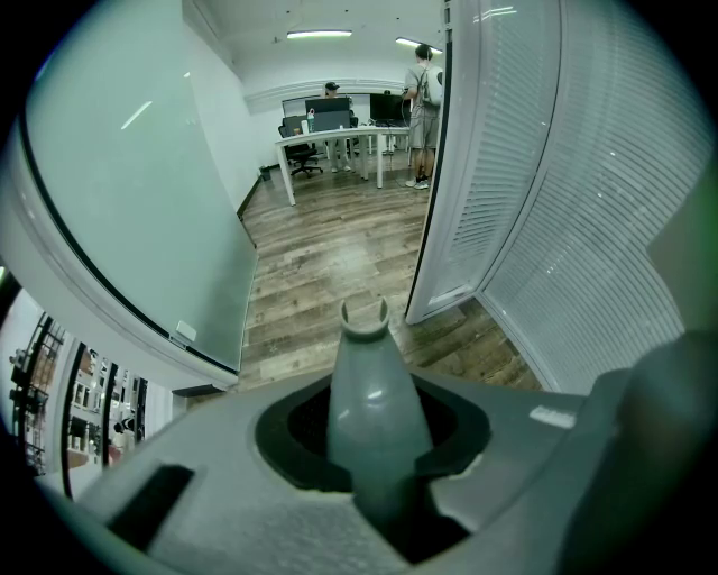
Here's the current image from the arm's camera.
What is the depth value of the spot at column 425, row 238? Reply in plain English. I'd estimate 52 cm.
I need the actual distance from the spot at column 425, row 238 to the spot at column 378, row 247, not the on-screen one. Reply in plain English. Best guess: 79 cm.
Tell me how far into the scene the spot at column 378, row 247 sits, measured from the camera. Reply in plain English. Roughly 130 cm from the viewpoint.
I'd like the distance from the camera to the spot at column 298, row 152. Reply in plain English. The depth is 285 cm.
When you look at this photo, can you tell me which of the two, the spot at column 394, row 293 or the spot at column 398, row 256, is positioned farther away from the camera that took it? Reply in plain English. The spot at column 398, row 256 is deeper.
